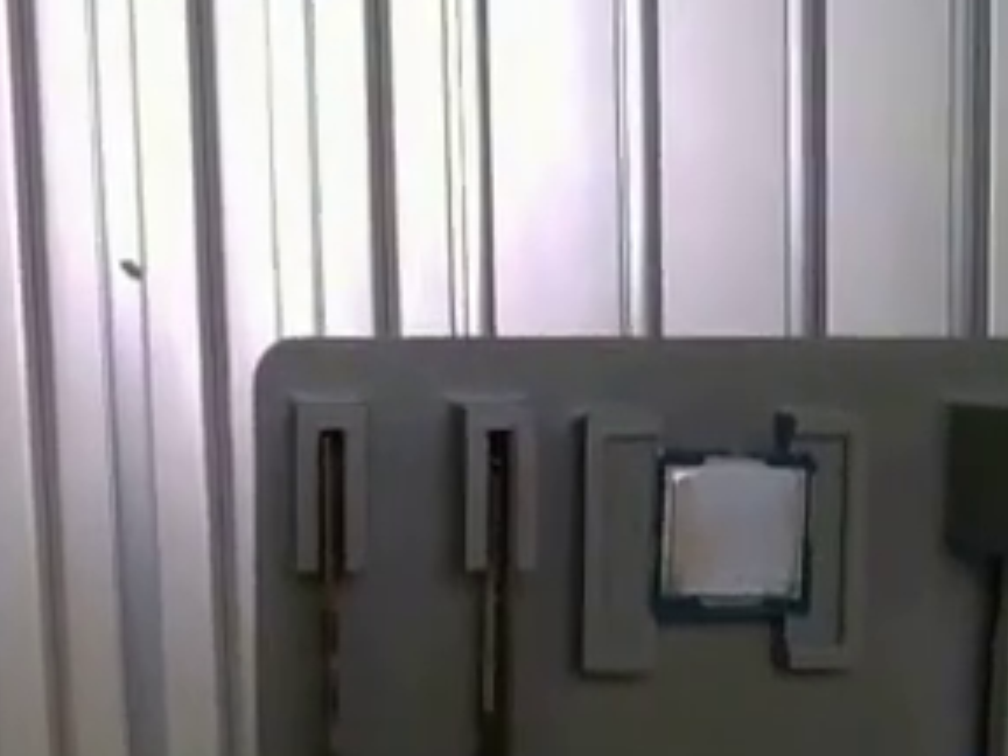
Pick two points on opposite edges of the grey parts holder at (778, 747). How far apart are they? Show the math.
Real size ≈ 17.1 cm
Opposite edges: (260, 726), (985, 726)
Apparent size = 985 - 260 = 725 px
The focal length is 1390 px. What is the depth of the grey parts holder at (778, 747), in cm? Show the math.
Distance = focal length · real size / apparent size = 1390 · 17.1 / 725 = 32.8 cm
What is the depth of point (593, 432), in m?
0.306
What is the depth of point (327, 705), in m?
0.318
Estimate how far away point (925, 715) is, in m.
0.326
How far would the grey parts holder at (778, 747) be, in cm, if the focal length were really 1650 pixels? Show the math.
Distance = focal length · real size / apparent size = 1650 · 17.1 / 725 = 38.9 cm
